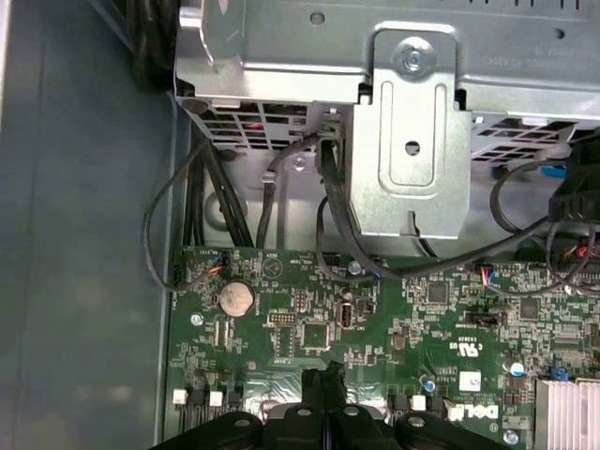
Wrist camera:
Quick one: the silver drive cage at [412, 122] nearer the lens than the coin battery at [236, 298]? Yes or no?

Yes

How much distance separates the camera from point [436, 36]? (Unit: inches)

5.9 inches

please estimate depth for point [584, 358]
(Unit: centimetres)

22.9 centimetres

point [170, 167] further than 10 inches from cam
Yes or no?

No

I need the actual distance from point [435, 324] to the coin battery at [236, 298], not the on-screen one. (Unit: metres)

0.123 metres

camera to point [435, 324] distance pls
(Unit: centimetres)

22.9 centimetres

